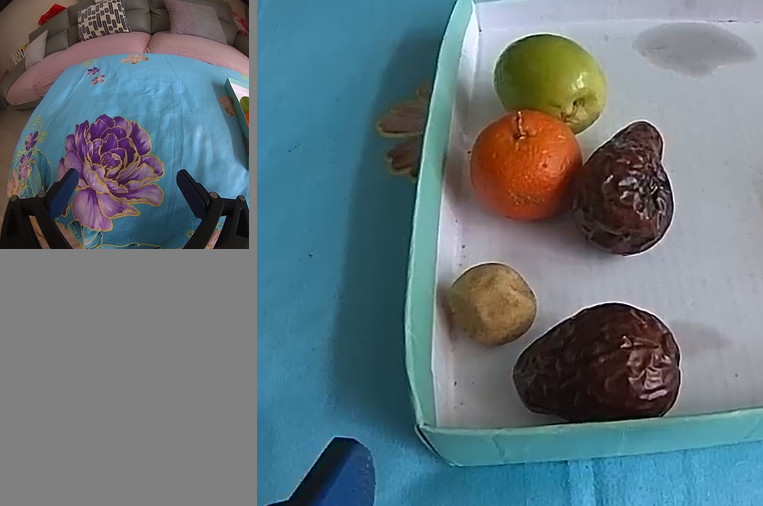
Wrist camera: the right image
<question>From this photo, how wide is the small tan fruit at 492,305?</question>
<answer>A gripper closing on the small tan fruit at 492,305 needs an opening of about 0.026 m.</answer>
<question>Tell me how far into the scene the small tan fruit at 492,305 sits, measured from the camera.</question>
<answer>Measured from the camera, the small tan fruit at 492,305 is 0.162 m away.</answer>
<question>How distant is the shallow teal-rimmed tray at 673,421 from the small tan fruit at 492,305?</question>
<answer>The distance separating the small tan fruit at 492,305 and the shallow teal-rimmed tray at 673,421 is roughly 0.062 m.</answer>
